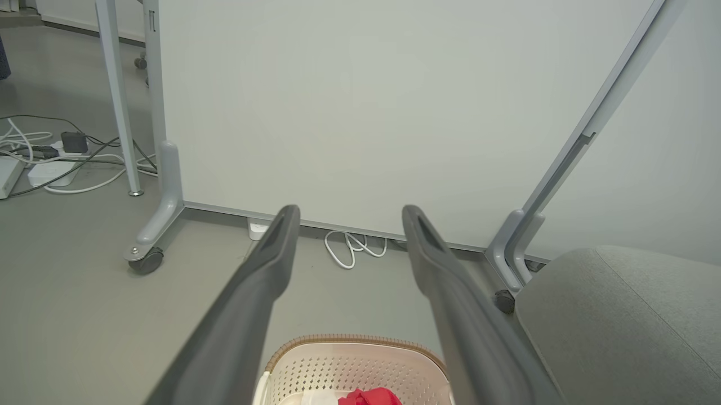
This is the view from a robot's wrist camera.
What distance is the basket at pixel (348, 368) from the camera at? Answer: Around 468 mm.
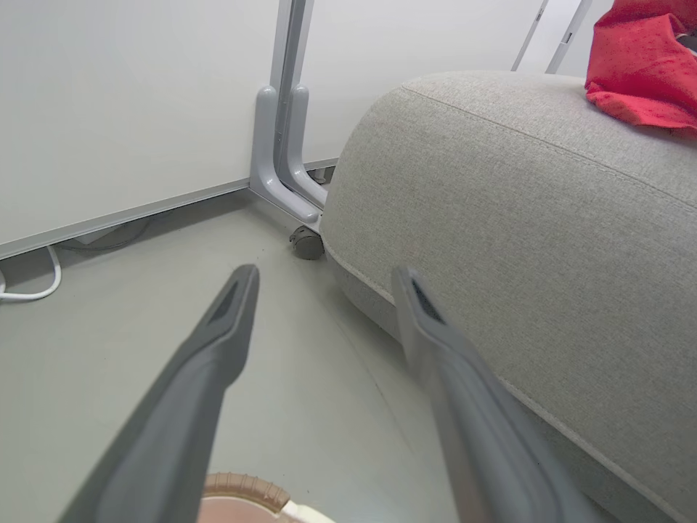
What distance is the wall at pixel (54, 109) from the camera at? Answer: Around 360 mm.
